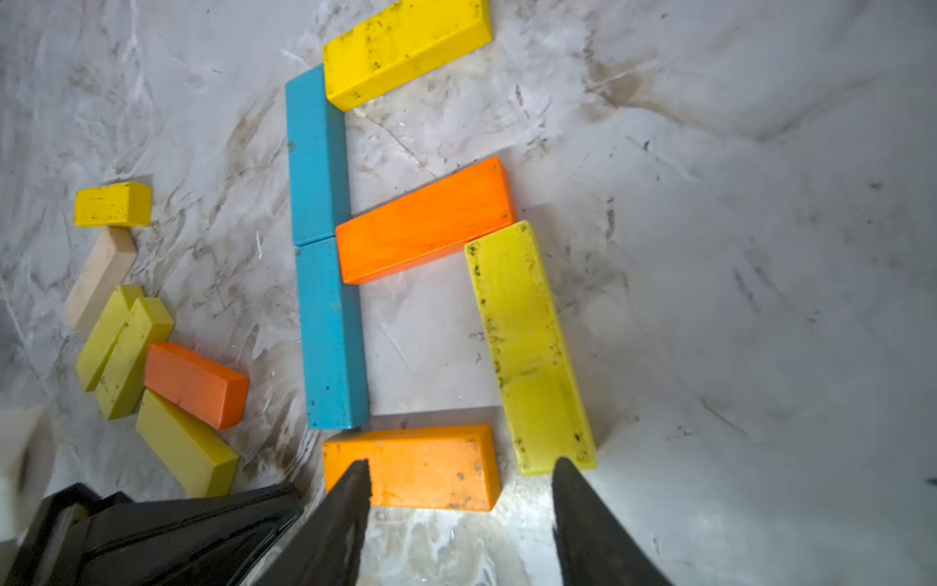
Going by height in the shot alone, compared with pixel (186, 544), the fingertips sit higher.
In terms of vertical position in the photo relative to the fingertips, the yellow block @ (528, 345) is further up.
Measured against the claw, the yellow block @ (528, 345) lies right.
